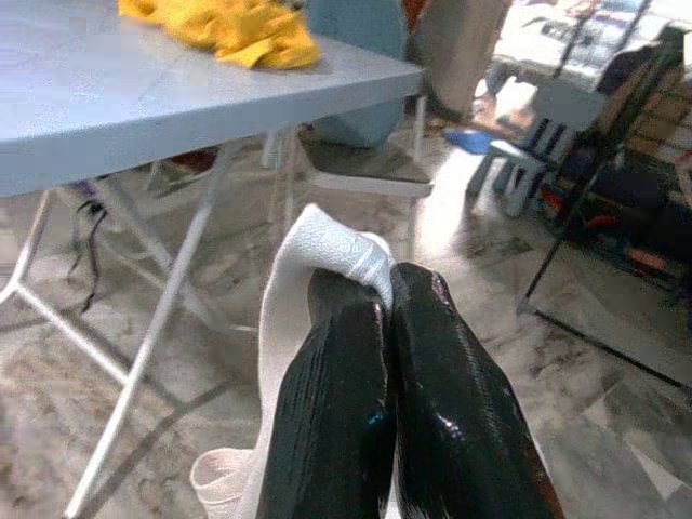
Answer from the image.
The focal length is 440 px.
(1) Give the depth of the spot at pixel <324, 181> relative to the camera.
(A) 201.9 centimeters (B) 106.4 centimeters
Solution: B
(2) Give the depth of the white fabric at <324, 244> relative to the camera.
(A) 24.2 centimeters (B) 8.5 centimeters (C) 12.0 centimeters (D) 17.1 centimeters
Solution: B
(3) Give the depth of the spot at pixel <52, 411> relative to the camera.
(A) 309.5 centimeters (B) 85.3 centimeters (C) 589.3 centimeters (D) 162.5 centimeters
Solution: B
